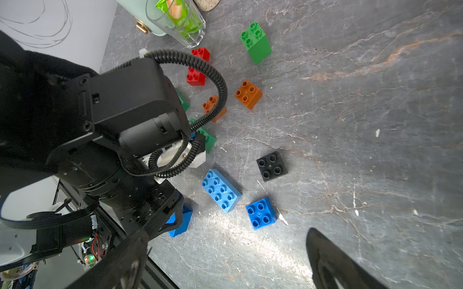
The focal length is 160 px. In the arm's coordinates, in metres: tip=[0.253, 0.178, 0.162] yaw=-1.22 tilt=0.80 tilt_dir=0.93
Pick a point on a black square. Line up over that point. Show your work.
Black square: pixel (270, 164)
Spot straight below the gripper: (281, 200)
Gap right in the image ~ -0.008 m
Gap up in the image ~ 0.048 m
Image right, in the arm's axes = (cos(yaw), sin(yaw)) = (cos(-1.22), sin(-1.22)) = (0.344, -0.939)
Image up, in the arm's axes = (-sin(yaw), cos(yaw)) = (0.939, 0.344)
Move = gap right * image right + gap up * image up = -0.008 * (0.344, -0.939) + 0.048 * (0.939, 0.344) = (0.042, 0.024) m
New position = tip + move = (0.253, 0.178) + (0.042, 0.024) = (0.295, 0.202) m
Distance to move = sqrt(0.042**2 + 0.024**2) = 0.048 m
Already lined up (within 0.02 m)? 0.048 >= 0.02, so no
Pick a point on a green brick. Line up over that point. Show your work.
Green brick: pixel (253, 37)
Spot straight below the gripper: (281, 200)
Gap right in the image ~ -0.021 m
Gap up in the image ~ 0.222 m
Image right, in the arm's axes = (cos(yaw), sin(yaw)) = (cos(-1.22), sin(-1.22)) = (0.344, -0.939)
Image up, in the arm's axes = (-sin(yaw), cos(yaw)) = (0.939, 0.344)
Move = gap right * image right + gap up * image up = -0.021 * (0.344, -0.939) + 0.222 * (0.939, 0.344) = (0.201, 0.096) m
New position = tip + move = (0.253, 0.178) + (0.201, 0.096) = (0.454, 0.274) m
Distance to move = sqrt(0.201**2 + 0.096**2) = 0.223 m
Already lined up (within 0.02 m)? 0.223 >= 0.02, so no
